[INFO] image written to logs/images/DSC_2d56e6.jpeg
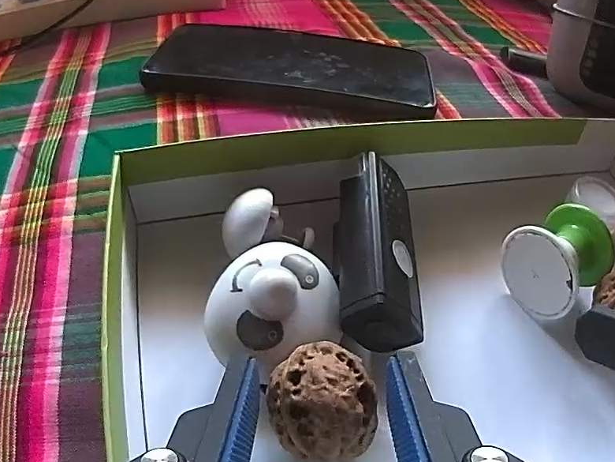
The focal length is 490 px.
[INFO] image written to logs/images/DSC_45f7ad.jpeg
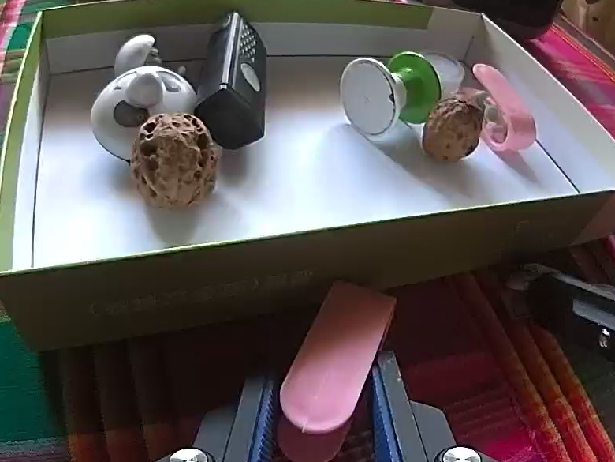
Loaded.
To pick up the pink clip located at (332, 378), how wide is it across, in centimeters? approx. 2 cm
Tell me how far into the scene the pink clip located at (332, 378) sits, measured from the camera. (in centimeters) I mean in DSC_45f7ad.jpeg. approx. 11 cm
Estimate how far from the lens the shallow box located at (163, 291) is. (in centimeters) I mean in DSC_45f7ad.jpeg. approx. 11 cm
